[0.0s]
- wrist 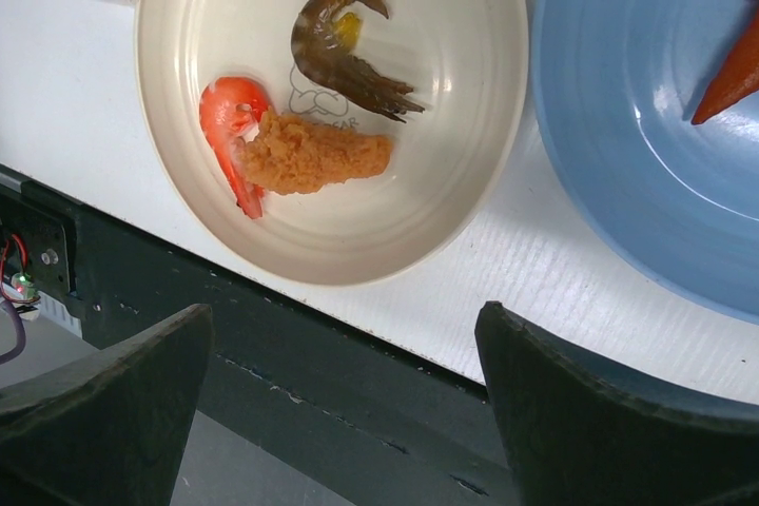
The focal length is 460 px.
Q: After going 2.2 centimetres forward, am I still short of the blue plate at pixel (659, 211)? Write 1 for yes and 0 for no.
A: 1
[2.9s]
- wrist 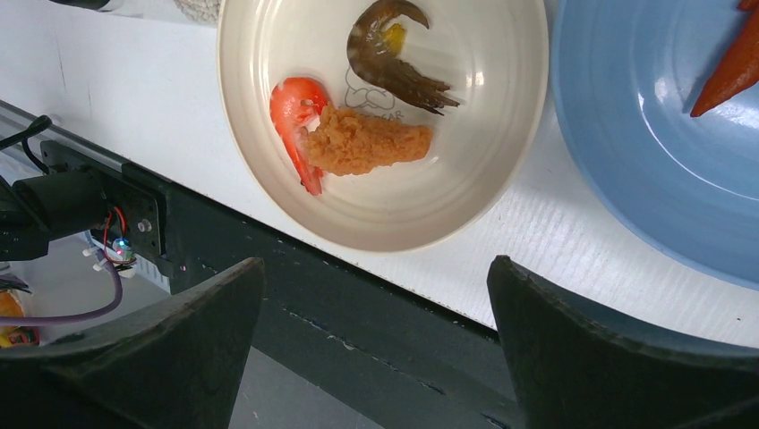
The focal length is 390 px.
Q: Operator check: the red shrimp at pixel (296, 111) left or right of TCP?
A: left
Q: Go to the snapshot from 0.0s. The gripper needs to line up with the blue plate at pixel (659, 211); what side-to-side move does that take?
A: 12.1 centimetres right
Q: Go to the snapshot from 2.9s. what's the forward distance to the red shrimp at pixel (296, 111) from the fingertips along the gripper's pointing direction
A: 12.9 centimetres
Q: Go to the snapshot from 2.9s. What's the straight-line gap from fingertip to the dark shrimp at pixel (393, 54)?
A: 12.4 centimetres
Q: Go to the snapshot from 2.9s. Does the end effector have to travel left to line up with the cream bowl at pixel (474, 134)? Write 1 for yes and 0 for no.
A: 0
